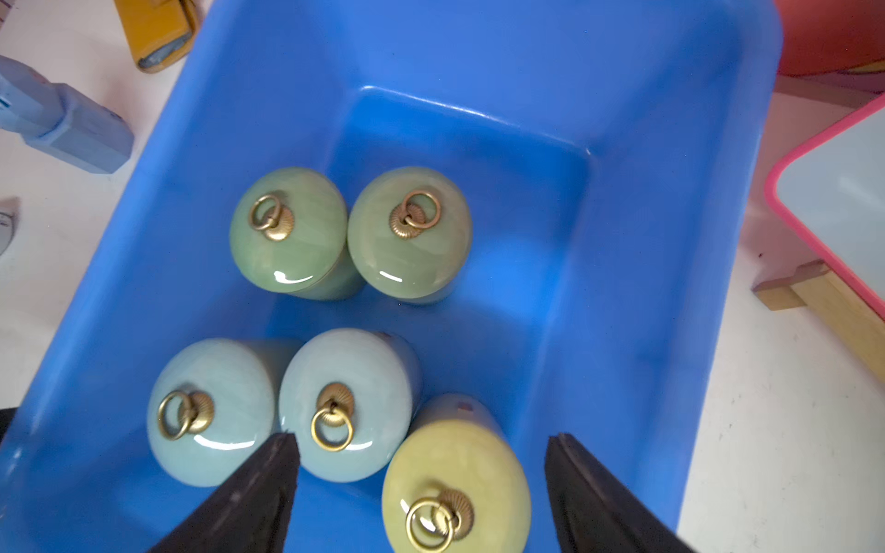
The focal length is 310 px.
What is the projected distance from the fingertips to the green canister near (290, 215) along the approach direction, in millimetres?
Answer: Roughly 129 mm
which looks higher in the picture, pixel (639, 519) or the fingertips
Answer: The fingertips
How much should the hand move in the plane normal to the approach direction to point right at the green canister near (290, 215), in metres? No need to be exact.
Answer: Left 0.09 m, then up 0.03 m
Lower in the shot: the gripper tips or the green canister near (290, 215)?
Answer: The gripper tips
